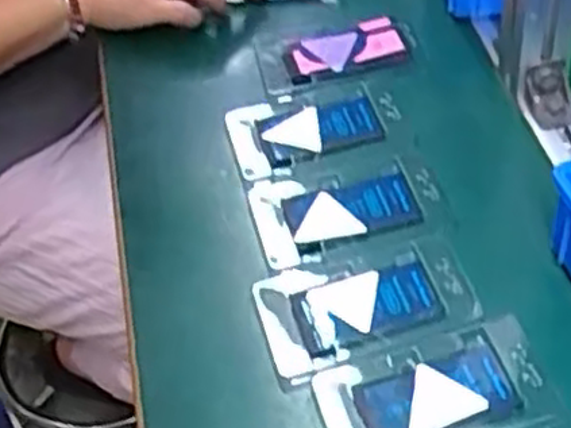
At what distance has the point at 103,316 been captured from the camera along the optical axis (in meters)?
0.847

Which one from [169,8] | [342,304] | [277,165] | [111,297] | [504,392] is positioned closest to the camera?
[504,392]

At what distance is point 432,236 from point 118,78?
308 millimetres

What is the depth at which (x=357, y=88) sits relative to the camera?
27.19 inches

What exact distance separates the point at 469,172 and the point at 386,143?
0.211 feet

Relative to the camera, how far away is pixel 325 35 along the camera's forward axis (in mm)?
733

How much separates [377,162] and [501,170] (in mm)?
85

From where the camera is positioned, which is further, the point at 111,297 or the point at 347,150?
the point at 111,297

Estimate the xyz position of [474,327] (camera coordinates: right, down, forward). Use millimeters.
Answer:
(111, 67, 530)

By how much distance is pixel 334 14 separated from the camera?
0.759 meters

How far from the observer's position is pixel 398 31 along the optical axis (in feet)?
2.372

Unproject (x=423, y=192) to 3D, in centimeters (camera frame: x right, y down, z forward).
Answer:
(9.3, -1.5, 61.1)

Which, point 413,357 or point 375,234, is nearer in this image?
point 413,357

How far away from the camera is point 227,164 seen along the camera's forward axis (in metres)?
0.662

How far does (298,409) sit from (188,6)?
365 mm

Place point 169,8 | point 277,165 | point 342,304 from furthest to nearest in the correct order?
1. point 169,8
2. point 277,165
3. point 342,304

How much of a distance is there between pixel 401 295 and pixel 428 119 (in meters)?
0.152

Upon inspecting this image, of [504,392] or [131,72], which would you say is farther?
[131,72]

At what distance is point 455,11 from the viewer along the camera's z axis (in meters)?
0.743

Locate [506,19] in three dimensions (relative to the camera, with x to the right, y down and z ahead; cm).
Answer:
(17.2, -15.1, 70.4)

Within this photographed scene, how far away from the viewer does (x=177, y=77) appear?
75.0 cm

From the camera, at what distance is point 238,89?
719mm

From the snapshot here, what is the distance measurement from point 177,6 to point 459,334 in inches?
14.61
